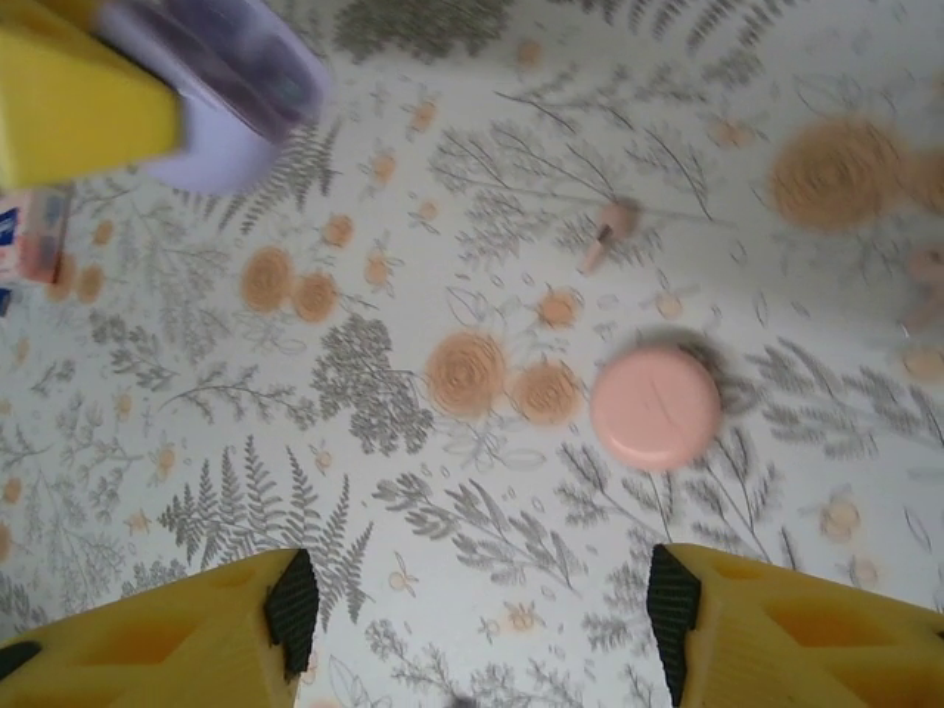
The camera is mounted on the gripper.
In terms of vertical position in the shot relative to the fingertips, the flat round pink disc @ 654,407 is further up.
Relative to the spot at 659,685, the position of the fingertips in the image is higher.
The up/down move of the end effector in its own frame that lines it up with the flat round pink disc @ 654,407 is 38 mm down.
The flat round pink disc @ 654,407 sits 141 mm from the gripper's fingertips.
